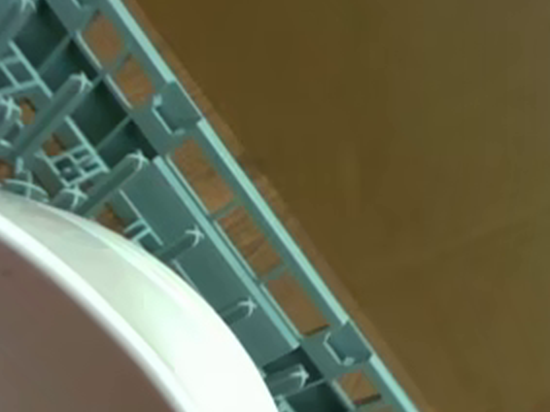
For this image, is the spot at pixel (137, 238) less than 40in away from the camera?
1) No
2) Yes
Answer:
2
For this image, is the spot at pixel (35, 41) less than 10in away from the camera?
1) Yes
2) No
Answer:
2
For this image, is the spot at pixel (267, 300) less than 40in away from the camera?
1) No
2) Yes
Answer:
2
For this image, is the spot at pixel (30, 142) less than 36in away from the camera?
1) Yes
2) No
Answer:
1
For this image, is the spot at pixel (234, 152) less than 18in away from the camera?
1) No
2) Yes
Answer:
1
